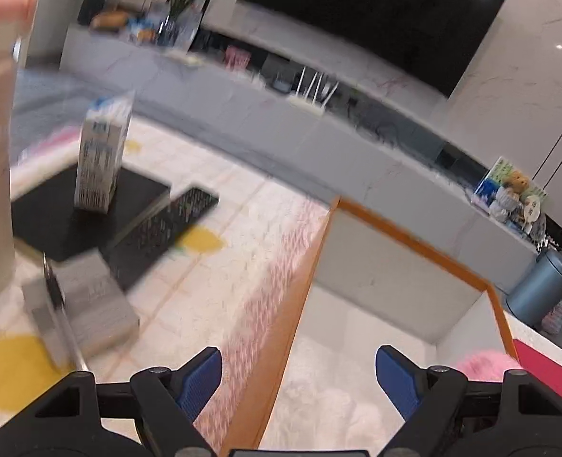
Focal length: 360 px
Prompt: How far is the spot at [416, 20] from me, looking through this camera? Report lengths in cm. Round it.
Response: Depth: 142cm.

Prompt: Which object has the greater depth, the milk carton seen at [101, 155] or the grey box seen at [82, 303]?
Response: My answer is the milk carton.

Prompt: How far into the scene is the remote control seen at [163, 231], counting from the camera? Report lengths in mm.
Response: About 368mm from the camera.

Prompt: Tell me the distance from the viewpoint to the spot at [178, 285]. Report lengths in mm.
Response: It's roughly 334mm from the lens.

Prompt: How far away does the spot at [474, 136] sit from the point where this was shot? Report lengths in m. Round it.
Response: I'd estimate 1.67m.

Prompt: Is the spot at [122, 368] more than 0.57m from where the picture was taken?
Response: No

